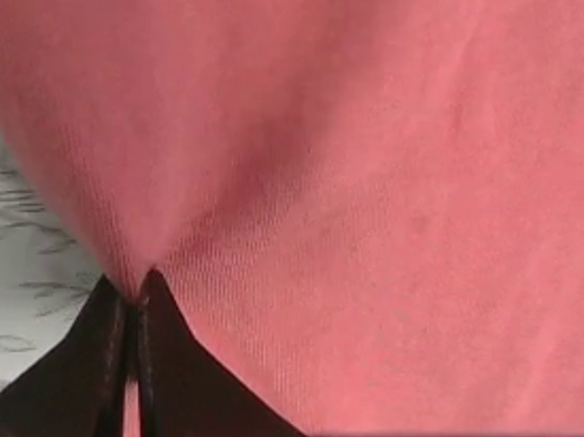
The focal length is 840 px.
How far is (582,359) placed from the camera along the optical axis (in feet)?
0.738

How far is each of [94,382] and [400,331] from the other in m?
0.104

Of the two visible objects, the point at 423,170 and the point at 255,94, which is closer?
the point at 255,94

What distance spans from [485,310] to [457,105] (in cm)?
5.7

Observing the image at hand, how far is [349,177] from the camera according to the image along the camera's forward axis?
0.498 ft

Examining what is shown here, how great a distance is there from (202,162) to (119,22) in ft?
0.098

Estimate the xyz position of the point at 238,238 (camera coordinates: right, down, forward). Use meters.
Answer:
(-0.010, 0.003, 0.149)

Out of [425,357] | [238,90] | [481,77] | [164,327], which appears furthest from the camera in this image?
[425,357]

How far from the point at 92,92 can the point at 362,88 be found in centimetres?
4.6

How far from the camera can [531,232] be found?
18.6cm

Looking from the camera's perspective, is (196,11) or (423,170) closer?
(196,11)

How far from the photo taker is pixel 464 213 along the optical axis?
0.173 m

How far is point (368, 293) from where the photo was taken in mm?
173

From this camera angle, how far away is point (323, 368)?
18.0 centimetres

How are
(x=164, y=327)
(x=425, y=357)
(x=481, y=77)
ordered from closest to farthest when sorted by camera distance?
1. (x=164, y=327)
2. (x=481, y=77)
3. (x=425, y=357)

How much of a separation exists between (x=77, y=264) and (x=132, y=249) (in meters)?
0.012

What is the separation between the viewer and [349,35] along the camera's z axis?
0.135 m

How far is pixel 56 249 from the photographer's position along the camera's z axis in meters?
0.139

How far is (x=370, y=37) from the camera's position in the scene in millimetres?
137

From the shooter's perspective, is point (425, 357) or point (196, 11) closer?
point (196, 11)

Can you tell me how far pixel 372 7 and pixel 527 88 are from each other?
4.3 cm

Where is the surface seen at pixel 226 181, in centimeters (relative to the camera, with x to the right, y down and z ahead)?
(-1.1, -0.6, 14.1)

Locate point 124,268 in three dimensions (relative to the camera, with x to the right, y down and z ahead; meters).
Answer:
(-0.028, 0.008, 0.139)
